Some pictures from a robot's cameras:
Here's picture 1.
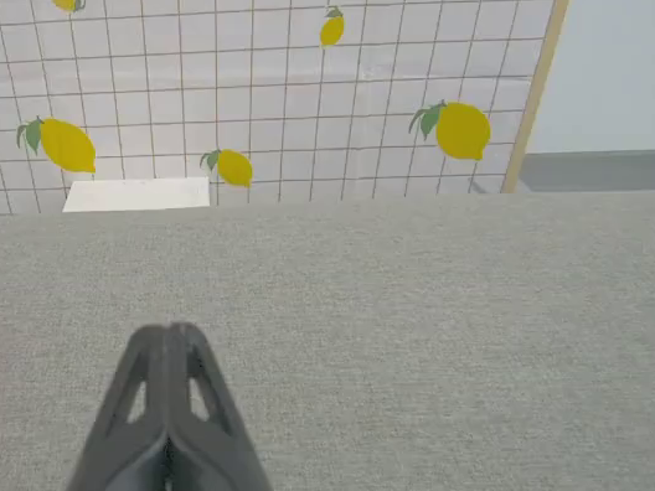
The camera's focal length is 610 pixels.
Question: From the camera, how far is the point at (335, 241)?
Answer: 39.9 centimeters

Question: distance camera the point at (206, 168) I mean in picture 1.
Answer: 88.6 centimeters

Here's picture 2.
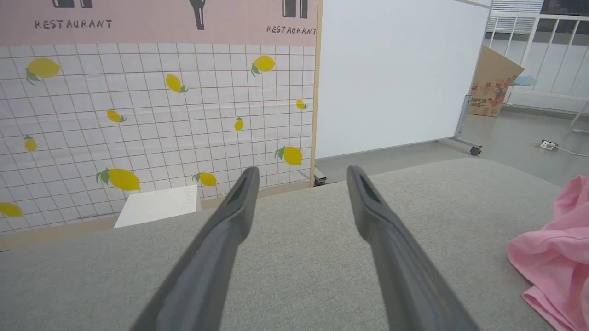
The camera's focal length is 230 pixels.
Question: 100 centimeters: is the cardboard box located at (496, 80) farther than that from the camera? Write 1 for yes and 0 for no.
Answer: 1

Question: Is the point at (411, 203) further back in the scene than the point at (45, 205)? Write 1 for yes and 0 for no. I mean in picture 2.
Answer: 0

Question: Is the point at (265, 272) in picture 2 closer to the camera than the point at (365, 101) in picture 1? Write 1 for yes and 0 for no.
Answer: 1

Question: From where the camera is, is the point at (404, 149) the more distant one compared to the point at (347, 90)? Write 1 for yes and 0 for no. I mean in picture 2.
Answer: 1

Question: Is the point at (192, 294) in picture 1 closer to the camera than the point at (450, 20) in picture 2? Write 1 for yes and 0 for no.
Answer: 1

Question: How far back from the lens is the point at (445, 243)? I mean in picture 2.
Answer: 28.5 centimeters

